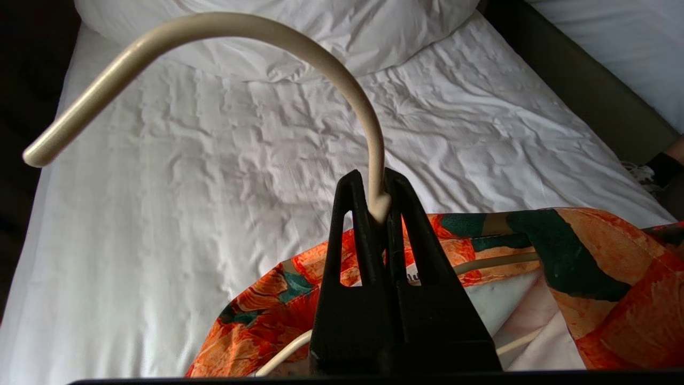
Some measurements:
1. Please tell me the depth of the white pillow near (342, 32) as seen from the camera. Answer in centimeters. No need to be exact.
~81 centimeters
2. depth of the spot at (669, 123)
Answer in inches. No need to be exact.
~45 inches
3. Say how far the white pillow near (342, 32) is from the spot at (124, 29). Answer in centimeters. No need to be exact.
~60 centimeters
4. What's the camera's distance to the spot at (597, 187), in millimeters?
~662 millimeters
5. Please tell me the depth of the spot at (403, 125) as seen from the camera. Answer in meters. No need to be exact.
~0.78 meters
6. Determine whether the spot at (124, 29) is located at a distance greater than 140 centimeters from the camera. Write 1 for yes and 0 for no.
0
